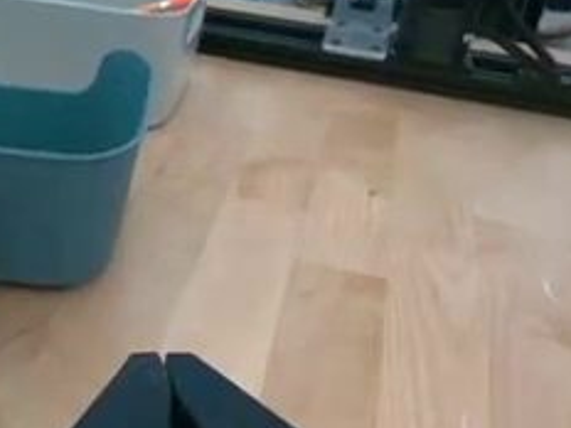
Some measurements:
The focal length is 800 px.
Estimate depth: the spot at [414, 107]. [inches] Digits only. 25.0
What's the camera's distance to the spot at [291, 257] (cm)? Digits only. 42.6
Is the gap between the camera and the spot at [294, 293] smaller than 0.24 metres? No
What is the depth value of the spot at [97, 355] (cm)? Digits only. 33.0
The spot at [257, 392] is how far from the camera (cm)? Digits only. 33.1
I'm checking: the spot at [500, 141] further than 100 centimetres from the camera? No
